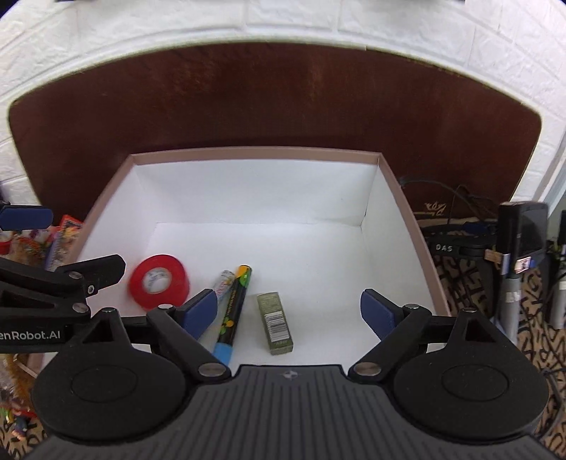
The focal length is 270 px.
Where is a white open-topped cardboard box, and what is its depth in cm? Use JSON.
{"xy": [323, 225], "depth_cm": 36.5}
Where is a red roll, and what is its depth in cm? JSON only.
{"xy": [160, 280], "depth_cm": 27.4}
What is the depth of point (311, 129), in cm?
28.7
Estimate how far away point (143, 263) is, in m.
0.29
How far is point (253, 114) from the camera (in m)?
0.27
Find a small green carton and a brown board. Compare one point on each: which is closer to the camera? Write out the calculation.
Small green carton: pixel (272, 313), depth ≈ 25.3 cm
Brown board: pixel (437, 125), depth ≈ 28.8 cm
Compare the depths: 25.3 < 28.8
Answer: small green carton
